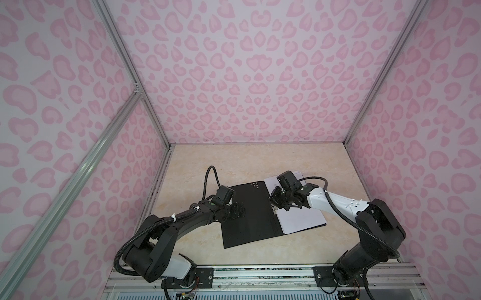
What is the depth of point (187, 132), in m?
1.202
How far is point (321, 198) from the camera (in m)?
0.588
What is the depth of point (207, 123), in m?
1.148
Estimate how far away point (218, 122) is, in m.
1.142
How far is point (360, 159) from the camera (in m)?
1.145
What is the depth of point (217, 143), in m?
1.256
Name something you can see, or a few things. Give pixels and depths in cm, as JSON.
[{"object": "aluminium base rail", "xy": [380, 279], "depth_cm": 74.7}]
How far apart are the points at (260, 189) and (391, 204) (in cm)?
63.2
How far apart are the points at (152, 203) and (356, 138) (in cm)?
124.9
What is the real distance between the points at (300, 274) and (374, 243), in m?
0.422
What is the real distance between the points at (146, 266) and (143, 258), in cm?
2.1
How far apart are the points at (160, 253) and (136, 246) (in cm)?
6.6
